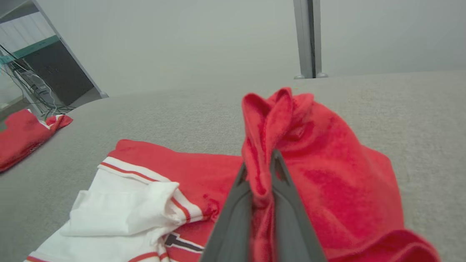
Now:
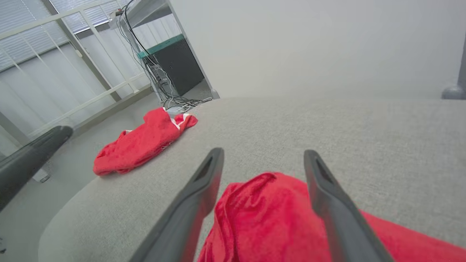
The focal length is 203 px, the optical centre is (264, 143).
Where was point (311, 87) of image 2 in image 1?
[200, 83]
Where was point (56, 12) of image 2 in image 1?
out of view
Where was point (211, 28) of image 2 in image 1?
[88, 27]
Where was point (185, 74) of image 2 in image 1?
[70, 79]
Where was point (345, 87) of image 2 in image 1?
[228, 81]
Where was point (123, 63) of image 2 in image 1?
out of view
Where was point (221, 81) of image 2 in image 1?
[110, 83]
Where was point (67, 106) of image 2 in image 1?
out of view
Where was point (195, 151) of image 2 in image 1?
[66, 145]
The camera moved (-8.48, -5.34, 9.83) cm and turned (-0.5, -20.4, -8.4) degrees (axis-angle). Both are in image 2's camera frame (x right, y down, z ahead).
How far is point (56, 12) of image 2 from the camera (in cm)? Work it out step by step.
Same point in image 1: out of view, so can't triangulate
Depth ≈ 196.5 cm
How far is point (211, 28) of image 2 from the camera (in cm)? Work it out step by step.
Same point in image 1: (88, 27)
Lens distortion: too large to triangulate
Depth ≈ 80.9 cm
